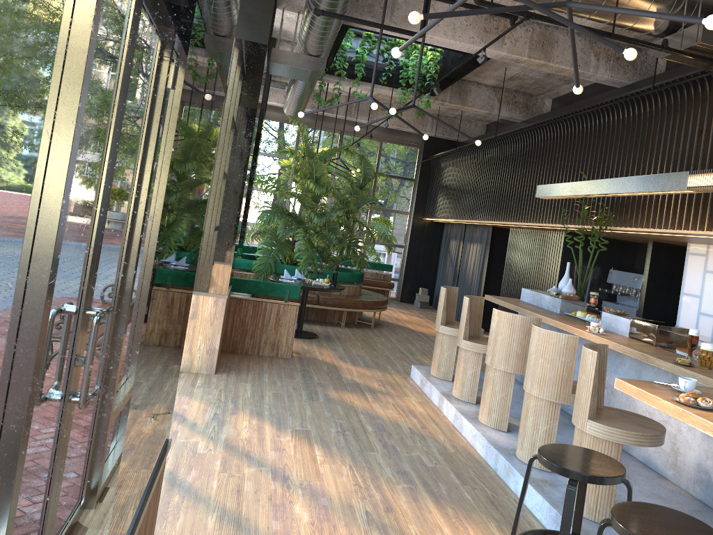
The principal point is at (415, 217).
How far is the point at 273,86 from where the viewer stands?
12334 millimetres

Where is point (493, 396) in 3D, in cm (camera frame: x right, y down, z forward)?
(65, 149, 518)

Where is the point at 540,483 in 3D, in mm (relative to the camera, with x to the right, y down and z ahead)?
(827, 1750, 4071)

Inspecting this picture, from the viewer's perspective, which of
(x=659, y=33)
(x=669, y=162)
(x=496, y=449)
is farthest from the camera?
(x=669, y=162)

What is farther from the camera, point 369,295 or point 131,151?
point 369,295

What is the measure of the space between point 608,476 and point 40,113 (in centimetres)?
264

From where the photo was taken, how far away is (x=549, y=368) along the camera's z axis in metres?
4.34

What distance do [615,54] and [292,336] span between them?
530 centimetres

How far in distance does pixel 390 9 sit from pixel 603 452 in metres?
5.36

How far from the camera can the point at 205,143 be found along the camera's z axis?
187 cm

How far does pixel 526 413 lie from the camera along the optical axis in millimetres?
4486

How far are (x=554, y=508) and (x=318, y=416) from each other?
225 cm

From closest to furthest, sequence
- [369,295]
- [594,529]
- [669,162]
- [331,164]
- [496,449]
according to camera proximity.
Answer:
[594,529]
[496,449]
[669,162]
[369,295]
[331,164]

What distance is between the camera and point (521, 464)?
439cm

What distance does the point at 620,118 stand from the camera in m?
7.02

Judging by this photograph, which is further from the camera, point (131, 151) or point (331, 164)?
point (331, 164)

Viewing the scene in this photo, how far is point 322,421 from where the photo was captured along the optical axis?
5122 mm

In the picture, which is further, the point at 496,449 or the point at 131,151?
the point at 496,449

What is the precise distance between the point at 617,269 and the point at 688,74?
407cm

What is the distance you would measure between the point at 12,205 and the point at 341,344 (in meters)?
7.51

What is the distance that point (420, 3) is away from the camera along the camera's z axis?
285 inches

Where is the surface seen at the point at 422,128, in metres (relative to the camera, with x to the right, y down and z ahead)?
(0.17, -2.04, 14.11)

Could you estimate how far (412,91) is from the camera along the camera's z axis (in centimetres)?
1055
